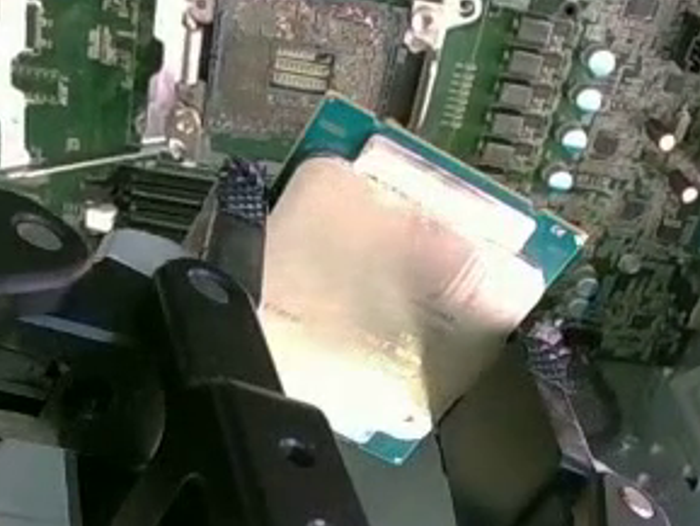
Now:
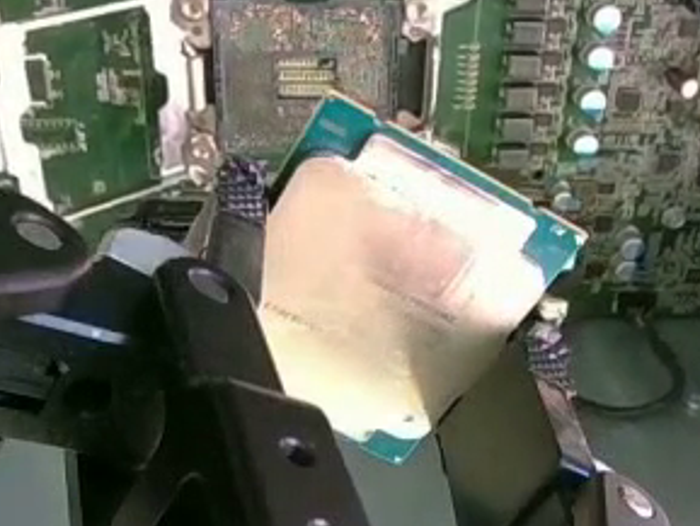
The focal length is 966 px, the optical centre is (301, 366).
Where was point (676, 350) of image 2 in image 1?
[617, 390]
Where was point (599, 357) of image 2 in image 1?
hidden
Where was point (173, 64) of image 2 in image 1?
[172, 33]
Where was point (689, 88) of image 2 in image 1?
[666, 141]
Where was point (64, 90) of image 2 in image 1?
[54, 40]
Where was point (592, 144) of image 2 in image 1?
[566, 180]
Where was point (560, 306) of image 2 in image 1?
hidden
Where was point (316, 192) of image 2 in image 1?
moved
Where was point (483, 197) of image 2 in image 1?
moved
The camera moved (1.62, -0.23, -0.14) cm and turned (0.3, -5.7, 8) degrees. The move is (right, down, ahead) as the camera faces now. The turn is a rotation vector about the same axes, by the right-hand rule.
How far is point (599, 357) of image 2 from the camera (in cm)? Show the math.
Same point in image 1: hidden, so can't triangulate
Depth by eye ≈ 34.2 cm
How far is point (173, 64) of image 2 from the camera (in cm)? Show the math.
Same point in image 1: (172, 33)
Lens distortion: small
Corrected for the turn = (172, 33) rotated by (-0.3, 5.7, -8) degrees = (225, 56)
Parallax in x = 225 - 173 = 52 px
Pixels from centre = 225 - 301 = -76 px
Depth = (focal length × move right - pixels from centre × move ahead) / parallax = (966 × 1.62 - (-76) × (-0.14)) / 52 = (1564.92 - 10.64) / 52 = 1554.28 / 52 = 29.9 cm
